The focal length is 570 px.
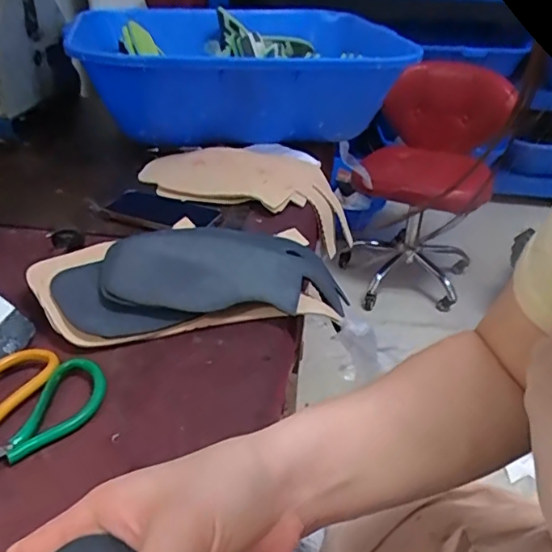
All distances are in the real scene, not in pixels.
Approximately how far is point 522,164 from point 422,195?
2.332 feet

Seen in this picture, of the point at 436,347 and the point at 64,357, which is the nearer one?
the point at 436,347

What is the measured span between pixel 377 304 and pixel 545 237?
145.0 cm

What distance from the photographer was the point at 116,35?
117.5 centimetres

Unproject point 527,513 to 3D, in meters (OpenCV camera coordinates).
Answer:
(0.191, 0.181, 0.432)

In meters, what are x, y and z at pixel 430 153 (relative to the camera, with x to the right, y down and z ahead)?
(0.476, -0.379, 1.741)

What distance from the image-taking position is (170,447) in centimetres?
44.9

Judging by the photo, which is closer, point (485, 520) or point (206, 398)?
point (485, 520)

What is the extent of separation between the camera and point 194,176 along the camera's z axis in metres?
0.850

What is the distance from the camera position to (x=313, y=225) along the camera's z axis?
2.702 ft

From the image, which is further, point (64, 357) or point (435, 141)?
point (435, 141)

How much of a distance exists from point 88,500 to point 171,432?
0.757 ft

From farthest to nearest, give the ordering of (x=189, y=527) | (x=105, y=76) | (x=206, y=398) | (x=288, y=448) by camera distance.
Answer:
1. (x=105, y=76)
2. (x=206, y=398)
3. (x=288, y=448)
4. (x=189, y=527)

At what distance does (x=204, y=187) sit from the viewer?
820 mm

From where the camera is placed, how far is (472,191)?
1.669 m

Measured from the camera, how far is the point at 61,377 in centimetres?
49.4

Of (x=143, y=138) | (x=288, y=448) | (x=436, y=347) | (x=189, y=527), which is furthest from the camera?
(x=143, y=138)

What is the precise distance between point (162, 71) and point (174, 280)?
0.427m

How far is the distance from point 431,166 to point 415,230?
23.6cm

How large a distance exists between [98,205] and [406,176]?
1118 millimetres

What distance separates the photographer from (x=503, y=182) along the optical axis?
1904mm

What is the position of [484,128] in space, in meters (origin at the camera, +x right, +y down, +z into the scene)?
(0.650, -0.461, 1.757)

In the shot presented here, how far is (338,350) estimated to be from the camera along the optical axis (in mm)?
1519
